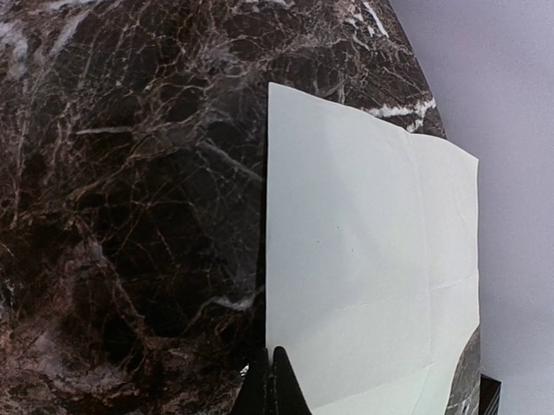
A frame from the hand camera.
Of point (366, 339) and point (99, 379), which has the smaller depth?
point (99, 379)
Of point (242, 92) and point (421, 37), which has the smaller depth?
point (242, 92)
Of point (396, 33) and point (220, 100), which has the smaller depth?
point (220, 100)
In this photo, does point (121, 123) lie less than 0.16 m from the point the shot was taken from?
yep
